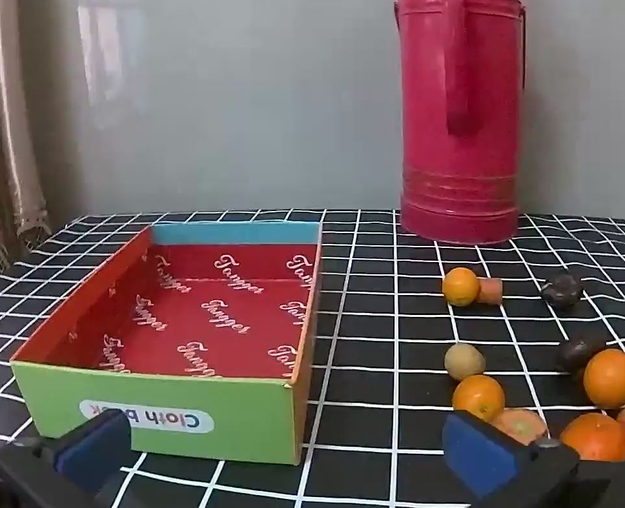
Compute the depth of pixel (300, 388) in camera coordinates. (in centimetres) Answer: 24.8 centimetres or so.
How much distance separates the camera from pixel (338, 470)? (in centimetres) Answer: 23.8 centimetres, roughly.
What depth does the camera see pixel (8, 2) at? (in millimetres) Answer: Around 561 millimetres.
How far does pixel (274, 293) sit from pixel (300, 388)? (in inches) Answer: That's roughly 7.3 inches.
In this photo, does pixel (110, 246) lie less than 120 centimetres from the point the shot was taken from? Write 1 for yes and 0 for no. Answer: 1
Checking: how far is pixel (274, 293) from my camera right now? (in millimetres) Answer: Estimated at 429 millimetres.
